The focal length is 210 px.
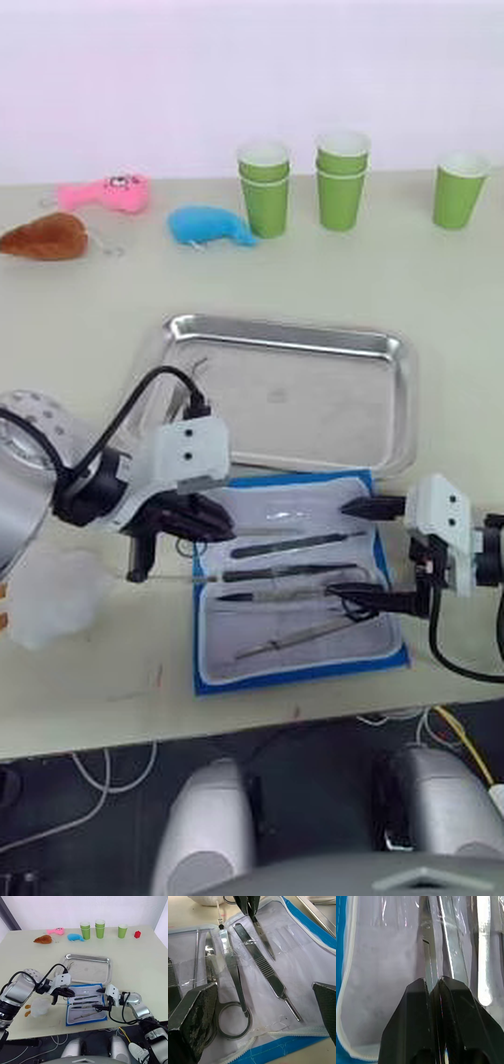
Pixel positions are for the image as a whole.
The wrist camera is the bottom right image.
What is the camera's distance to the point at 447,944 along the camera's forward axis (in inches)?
4.83

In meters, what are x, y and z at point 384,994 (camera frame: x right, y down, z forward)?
(-0.019, 0.008, 0.115)

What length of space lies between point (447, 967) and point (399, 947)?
29mm

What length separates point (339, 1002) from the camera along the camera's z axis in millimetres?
120

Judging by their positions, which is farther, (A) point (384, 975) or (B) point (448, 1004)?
(A) point (384, 975)

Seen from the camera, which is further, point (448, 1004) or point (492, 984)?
point (492, 984)

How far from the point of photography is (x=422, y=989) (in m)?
0.08

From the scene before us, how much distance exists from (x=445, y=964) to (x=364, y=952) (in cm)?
4.6

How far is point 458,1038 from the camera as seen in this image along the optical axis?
2.47 inches

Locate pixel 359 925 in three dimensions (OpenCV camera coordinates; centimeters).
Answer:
(-3.6, -3.3, 12.5)

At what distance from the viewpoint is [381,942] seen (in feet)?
0.40

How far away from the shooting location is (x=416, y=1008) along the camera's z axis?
7.1 centimetres

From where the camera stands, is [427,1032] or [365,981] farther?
[365,981]

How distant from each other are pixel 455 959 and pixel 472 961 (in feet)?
0.04

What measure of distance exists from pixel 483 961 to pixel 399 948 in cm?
4.9

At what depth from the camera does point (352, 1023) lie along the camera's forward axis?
115 mm

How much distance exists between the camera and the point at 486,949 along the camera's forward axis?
127 mm

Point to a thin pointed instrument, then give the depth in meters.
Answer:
(426,936), 0.124 meters
